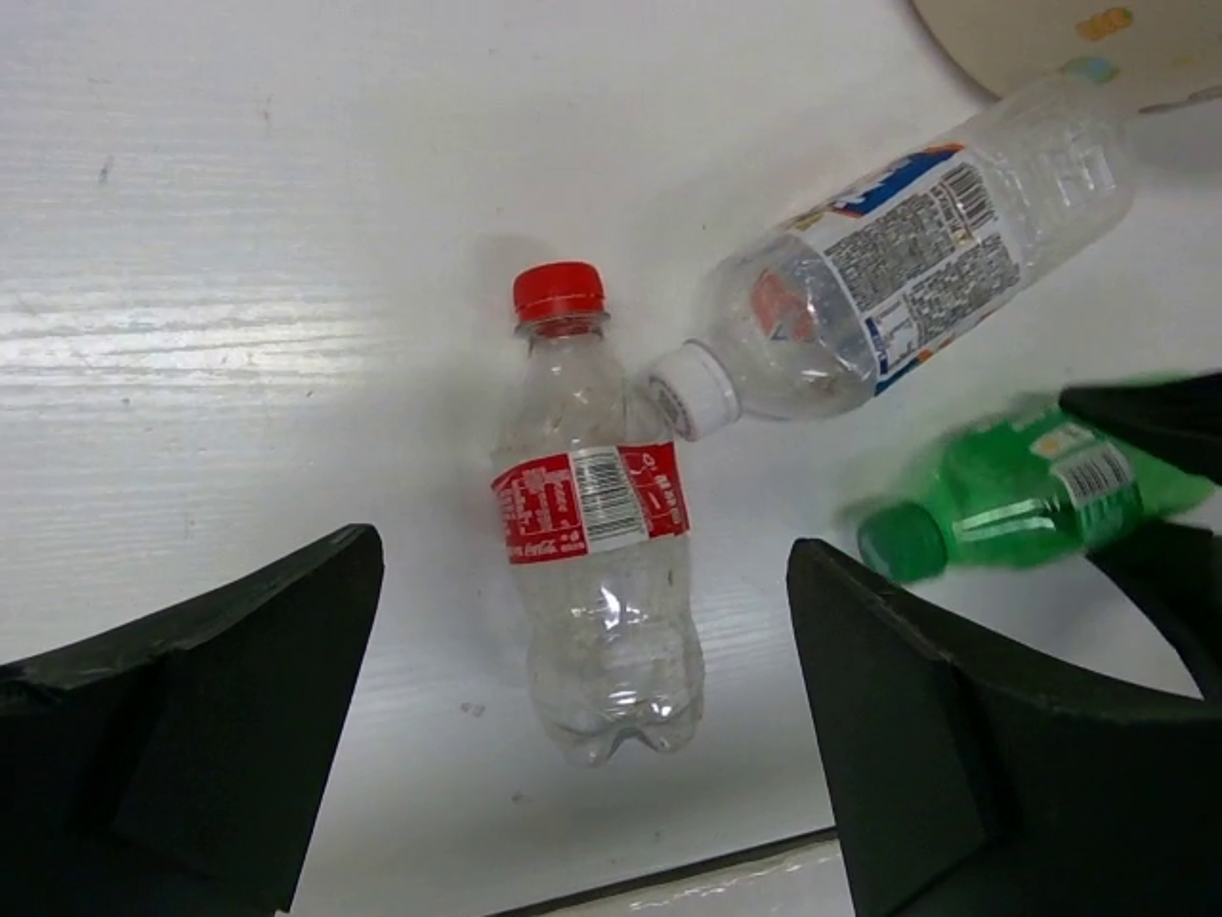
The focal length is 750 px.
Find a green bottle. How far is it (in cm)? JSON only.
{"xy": [1028, 488], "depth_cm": 27.6}
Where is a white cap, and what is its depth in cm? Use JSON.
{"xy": [690, 381], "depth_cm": 24.7}
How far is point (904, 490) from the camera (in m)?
0.326
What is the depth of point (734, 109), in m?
0.286
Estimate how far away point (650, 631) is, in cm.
23.3
